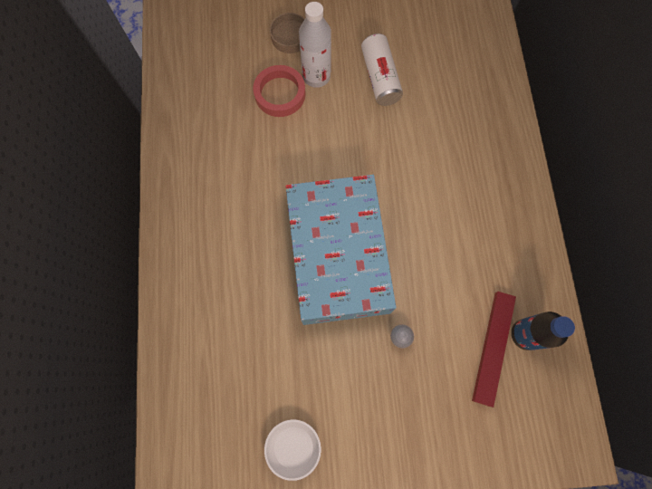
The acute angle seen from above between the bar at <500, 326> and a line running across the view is 73 degrees.
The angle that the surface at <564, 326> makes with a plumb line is 90 degrees.
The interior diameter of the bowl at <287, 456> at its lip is 8.4 cm.
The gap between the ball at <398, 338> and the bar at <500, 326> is 12.1 cm.
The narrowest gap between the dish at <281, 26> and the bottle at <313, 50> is 3.7 cm.
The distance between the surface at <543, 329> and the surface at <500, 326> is 10.3 cm.
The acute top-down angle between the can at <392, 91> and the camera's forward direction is 12 degrees.
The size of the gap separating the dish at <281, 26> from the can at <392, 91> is 11.0 cm.
